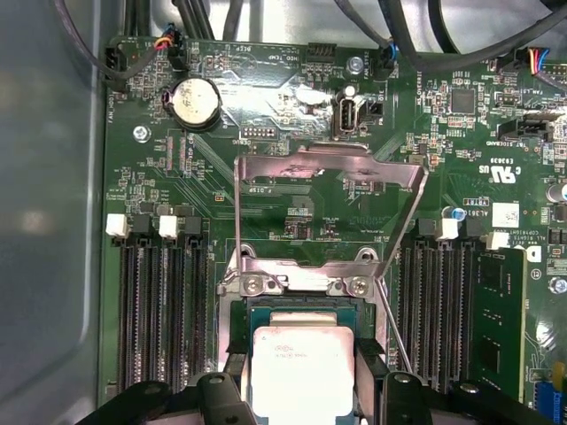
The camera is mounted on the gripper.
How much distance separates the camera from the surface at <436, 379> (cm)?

16.0 cm

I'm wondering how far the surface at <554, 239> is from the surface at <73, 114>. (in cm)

21.9 cm

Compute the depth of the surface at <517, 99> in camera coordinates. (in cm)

16.6 cm

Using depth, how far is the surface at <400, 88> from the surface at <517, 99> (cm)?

5.8 cm

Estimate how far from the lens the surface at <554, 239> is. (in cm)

16.5 cm

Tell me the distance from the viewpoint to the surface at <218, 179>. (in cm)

15.8 cm

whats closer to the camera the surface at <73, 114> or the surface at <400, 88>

the surface at <73, 114>

